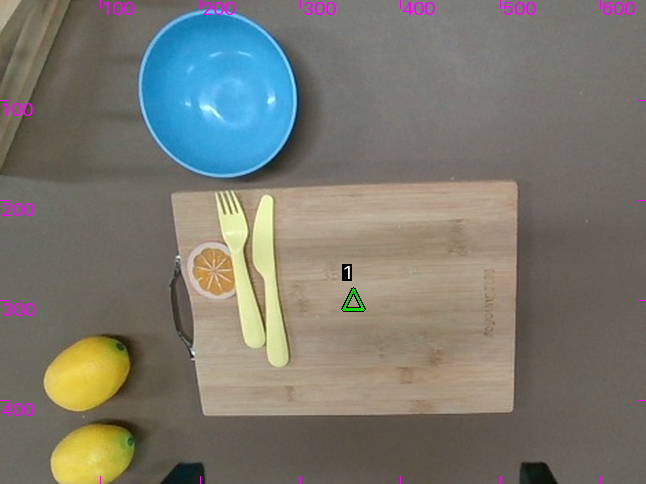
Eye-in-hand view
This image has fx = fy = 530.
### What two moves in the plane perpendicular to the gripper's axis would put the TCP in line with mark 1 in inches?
1.3in to the left; 0.2in up

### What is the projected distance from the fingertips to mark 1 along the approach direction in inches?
About 14.5in

